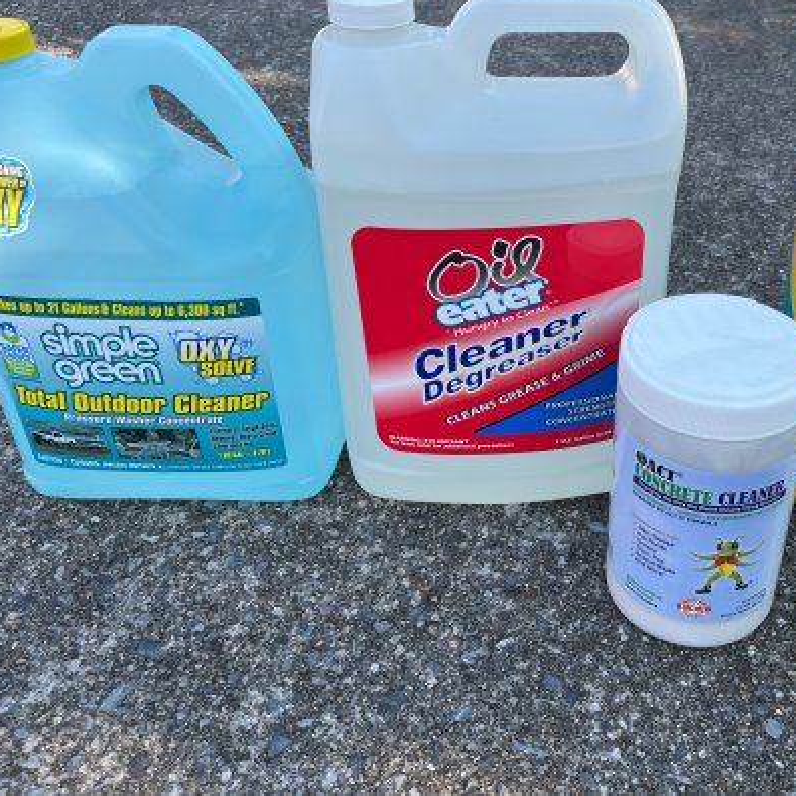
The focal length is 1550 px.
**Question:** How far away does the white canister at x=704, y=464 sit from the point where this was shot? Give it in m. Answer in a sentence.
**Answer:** From the lens, the white canister at x=704, y=464 is about 0.756 metres away.

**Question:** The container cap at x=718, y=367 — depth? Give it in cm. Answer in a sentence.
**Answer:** The range from the camera to the container cap at x=718, y=367 is 76.0 centimetres.

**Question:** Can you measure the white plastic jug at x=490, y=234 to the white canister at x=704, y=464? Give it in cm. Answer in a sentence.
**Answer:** The distance separating the white plastic jug at x=490, y=234 and the white canister at x=704, y=464 is roughly 17.8 centimetres.

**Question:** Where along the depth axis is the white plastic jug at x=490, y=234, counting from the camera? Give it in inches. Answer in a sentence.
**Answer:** The camera sees the white plastic jug at x=490, y=234 at a depth of 32.9 inches.

